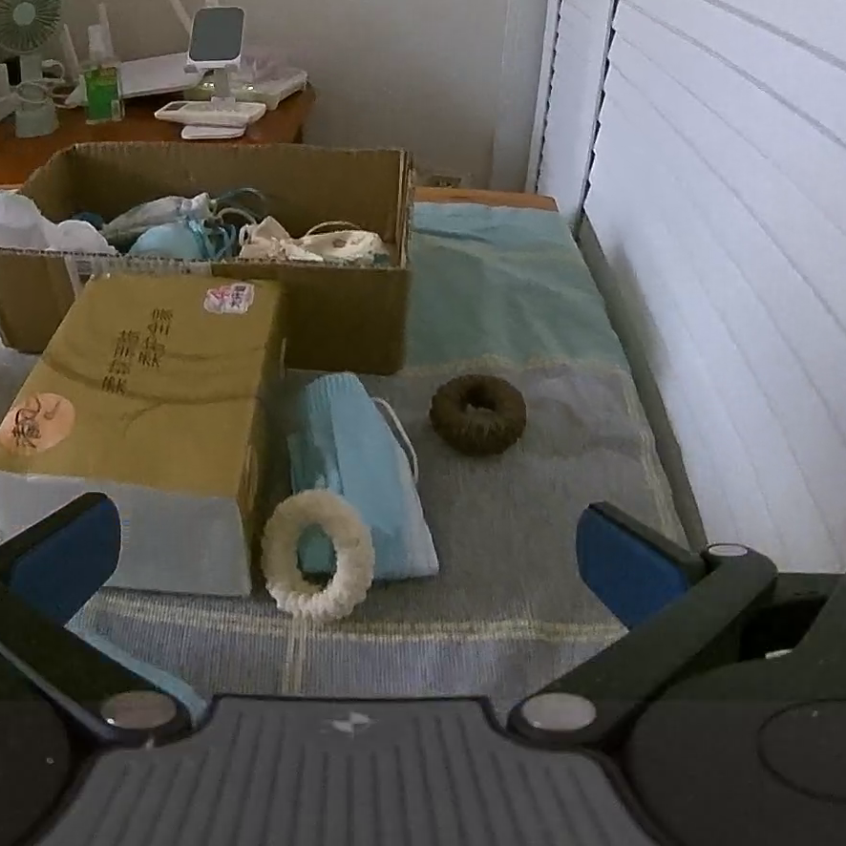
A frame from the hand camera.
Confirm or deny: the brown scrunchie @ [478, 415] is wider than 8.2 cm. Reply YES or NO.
NO
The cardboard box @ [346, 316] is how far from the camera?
Approximately 33.6 cm.
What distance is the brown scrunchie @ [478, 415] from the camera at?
Close to 31.1 cm.
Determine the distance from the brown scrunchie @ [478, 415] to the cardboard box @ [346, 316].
Somewhere around 7.7 cm.
